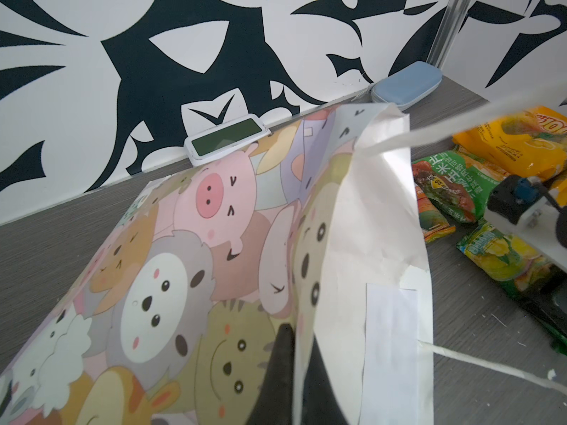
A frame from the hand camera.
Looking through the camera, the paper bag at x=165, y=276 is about 16.3 centimetres away.
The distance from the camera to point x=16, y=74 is 29.8 centimetres.
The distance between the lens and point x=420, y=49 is 57.7 centimetres.
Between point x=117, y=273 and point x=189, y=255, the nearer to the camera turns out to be point x=189, y=255.
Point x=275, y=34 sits 40.2 centimetres from the camera.
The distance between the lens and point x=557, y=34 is 41.4 centimetres.
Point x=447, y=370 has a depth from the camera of 24.8 centimetres.
